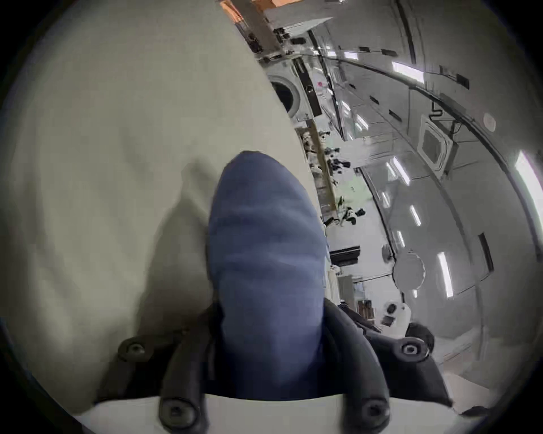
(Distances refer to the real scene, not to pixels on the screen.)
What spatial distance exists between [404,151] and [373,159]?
169.4 centimetres

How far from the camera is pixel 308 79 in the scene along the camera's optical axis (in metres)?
0.946

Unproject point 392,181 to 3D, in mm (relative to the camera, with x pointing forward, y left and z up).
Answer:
(6807, -6330, 1910)

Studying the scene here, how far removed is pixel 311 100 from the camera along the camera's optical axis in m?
1.104

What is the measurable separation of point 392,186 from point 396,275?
642.5 centimetres

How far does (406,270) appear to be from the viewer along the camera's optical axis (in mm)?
2286

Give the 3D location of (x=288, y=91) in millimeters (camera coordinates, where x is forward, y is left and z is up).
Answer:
(1067, -134, 1040)

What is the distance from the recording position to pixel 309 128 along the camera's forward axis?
1.360m

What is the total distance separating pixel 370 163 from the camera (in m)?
6.179

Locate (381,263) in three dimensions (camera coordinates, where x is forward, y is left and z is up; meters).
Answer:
(6.530, -5.386, -2.258)

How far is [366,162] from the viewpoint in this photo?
621.1 cm

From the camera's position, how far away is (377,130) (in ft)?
19.244

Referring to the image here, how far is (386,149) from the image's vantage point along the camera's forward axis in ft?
18.185

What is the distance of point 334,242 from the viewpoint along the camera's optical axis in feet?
16.060

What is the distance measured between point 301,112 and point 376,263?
7.875 meters
